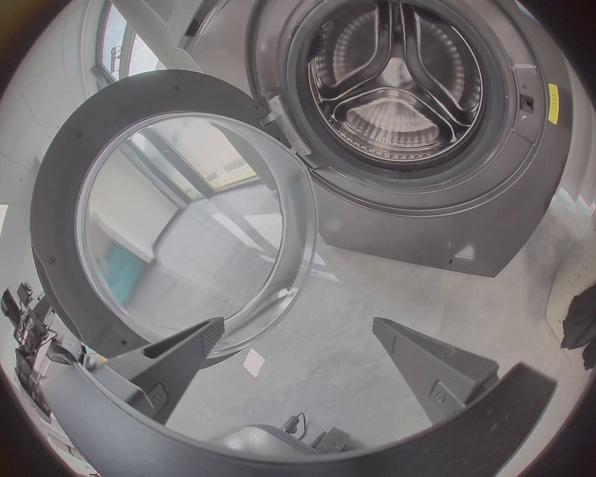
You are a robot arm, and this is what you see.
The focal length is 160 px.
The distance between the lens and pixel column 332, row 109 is 0.432 metres.
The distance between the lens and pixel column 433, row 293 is 0.364 metres.
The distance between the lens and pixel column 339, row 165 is 0.302 metres.
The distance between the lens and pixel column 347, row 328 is 0.438 metres.
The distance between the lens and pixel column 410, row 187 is 0.255 metres.
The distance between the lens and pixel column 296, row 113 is 0.237 metres.
